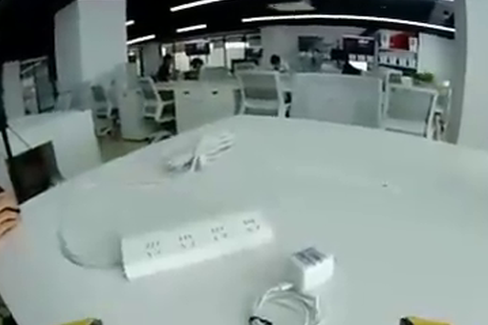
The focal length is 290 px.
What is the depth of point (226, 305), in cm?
29.6
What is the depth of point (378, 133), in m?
0.963
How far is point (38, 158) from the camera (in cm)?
162.0
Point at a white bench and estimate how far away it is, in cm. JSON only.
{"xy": [469, 271], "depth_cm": 30.6}
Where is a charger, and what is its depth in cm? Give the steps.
Location: (311, 268)
Edges: (289, 278), (333, 256)
Span in pixels = sqrt((333 - 289)**2 + (278 - 256)**2) = 49 px
True span ~ 5.5 cm
Distance from the camera = focal length * true span / span in pixels = 290 * 5.5 / 49 = 32.6 cm
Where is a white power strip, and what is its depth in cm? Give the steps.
Location: (196, 245)
Edges: (120, 259), (270, 225)
Span in pixels = sqrt((270 - 120)**2 + (259 - 225)**2) = 154 px
True span ~ 20.4 cm
Distance from the camera = focal length * true span / span in pixels = 290 * 20.4 / 154 = 38.4 cm
